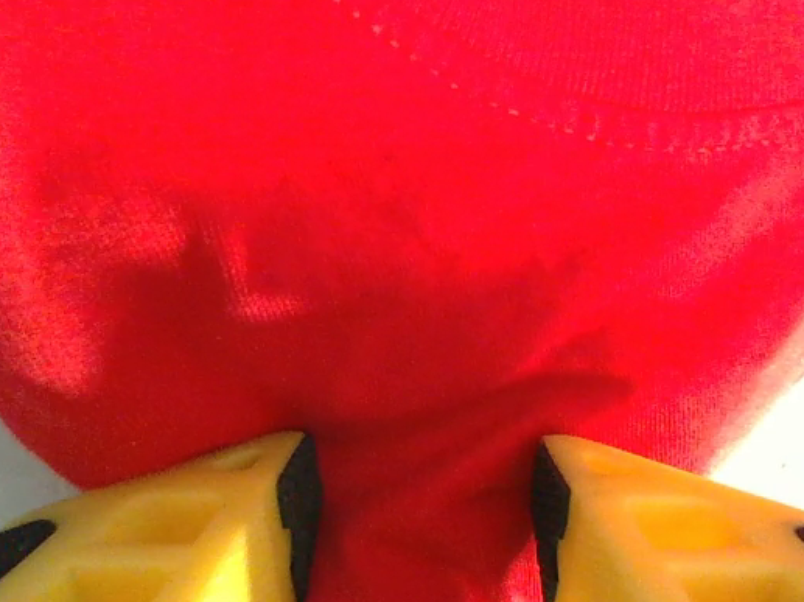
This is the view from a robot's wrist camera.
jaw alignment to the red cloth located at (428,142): 0.1 cm to the right and 4.5 cm up
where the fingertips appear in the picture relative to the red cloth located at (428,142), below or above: below
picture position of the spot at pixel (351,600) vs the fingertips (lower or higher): lower
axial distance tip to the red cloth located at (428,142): 1.9 cm
